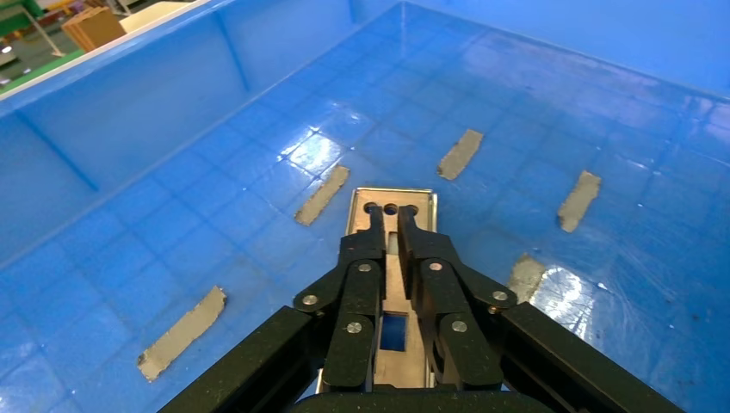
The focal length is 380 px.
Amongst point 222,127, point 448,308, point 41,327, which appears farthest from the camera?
point 222,127

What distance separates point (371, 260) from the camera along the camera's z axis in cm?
12.3

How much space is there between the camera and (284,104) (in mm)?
281

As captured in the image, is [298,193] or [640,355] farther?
[298,193]

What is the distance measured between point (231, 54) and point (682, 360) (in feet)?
0.989

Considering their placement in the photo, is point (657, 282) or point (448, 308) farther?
point (657, 282)

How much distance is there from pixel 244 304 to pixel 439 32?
27.9cm

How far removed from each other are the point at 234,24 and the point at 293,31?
53 millimetres

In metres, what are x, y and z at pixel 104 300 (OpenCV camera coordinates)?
(-0.136, 0.047, 0.193)

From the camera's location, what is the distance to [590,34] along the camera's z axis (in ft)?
0.920

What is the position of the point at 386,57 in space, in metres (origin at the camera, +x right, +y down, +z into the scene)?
(0.017, -0.128, 0.311)

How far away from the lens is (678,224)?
19.8cm

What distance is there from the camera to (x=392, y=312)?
0.174m

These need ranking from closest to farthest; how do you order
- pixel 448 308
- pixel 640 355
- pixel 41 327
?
pixel 448 308, pixel 640 355, pixel 41 327

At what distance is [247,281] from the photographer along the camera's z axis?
194 mm

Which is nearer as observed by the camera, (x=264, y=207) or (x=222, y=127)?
(x=264, y=207)

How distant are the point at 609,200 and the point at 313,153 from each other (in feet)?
0.587

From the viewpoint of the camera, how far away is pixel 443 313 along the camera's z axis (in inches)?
3.78

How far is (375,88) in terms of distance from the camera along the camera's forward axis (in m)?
0.286

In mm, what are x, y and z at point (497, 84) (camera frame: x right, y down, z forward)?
(98, -95, 280)

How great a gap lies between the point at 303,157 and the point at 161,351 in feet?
0.447

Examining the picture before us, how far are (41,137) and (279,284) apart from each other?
0.148m

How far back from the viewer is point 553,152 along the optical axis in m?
0.235
